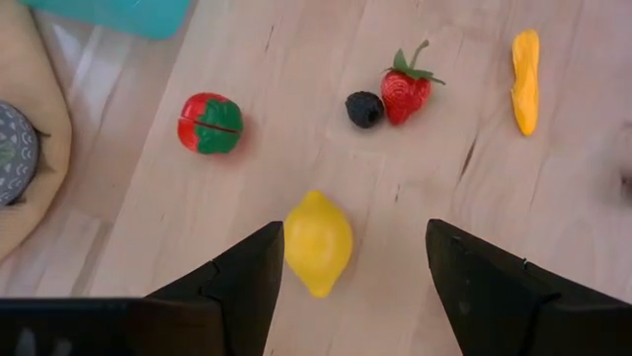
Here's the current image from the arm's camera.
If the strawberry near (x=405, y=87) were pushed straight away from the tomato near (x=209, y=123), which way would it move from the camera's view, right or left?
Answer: Right
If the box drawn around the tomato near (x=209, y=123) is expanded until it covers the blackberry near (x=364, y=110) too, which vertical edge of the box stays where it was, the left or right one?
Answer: Left
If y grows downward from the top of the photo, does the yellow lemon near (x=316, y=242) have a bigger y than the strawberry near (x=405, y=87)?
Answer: Yes
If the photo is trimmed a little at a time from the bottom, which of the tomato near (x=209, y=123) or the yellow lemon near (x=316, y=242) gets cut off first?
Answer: The yellow lemon
